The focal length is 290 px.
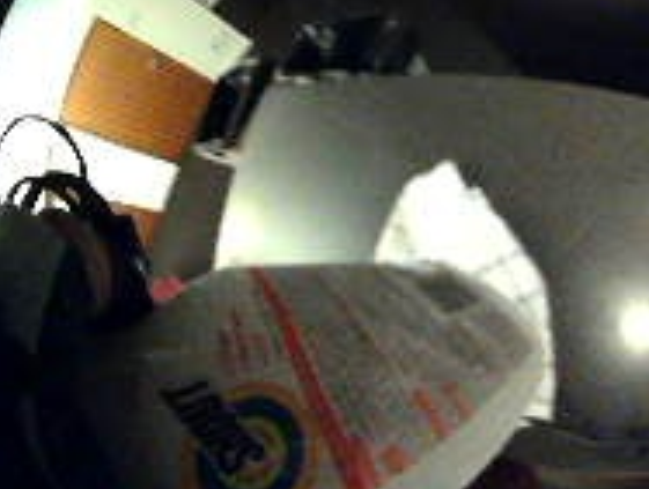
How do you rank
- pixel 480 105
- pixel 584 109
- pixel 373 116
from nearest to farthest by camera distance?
pixel 584 109
pixel 480 105
pixel 373 116

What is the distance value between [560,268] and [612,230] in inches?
3.65

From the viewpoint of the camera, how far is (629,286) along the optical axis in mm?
217

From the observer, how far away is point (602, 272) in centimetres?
24.7

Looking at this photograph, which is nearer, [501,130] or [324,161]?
[501,130]

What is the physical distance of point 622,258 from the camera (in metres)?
0.23

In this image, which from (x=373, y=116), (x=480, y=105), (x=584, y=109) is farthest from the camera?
(x=373, y=116)

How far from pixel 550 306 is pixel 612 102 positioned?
0.33 metres

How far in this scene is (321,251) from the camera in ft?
2.06

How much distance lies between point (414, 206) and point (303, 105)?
52.1 cm

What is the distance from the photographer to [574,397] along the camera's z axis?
262mm

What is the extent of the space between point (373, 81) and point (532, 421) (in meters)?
0.73

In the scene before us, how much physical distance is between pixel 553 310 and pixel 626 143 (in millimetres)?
267

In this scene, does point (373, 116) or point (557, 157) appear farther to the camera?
point (373, 116)

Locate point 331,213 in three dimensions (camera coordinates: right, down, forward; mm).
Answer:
(15, -66, 614)

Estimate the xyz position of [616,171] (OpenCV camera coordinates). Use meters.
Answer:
(0.381, -0.082, 0.226)

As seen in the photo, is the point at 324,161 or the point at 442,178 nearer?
the point at 442,178

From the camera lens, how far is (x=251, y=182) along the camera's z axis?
921mm

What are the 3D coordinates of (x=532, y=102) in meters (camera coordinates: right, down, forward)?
(0.311, -0.215, 0.312)

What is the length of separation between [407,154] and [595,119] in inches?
13.08

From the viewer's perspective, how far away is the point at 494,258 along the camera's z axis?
301 millimetres

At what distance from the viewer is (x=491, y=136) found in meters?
0.37

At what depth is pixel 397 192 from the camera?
494 mm
